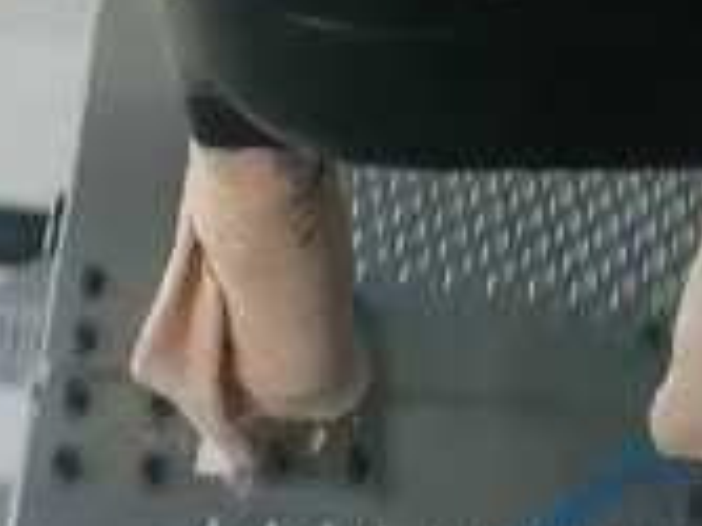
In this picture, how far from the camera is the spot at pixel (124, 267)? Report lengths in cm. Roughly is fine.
53
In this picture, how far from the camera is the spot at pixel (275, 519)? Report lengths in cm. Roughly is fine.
46
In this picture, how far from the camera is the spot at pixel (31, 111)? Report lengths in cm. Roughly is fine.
66
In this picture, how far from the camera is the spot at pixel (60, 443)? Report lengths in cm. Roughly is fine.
46
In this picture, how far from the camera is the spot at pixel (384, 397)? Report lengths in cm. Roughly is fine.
51
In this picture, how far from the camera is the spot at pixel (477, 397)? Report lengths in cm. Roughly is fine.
52
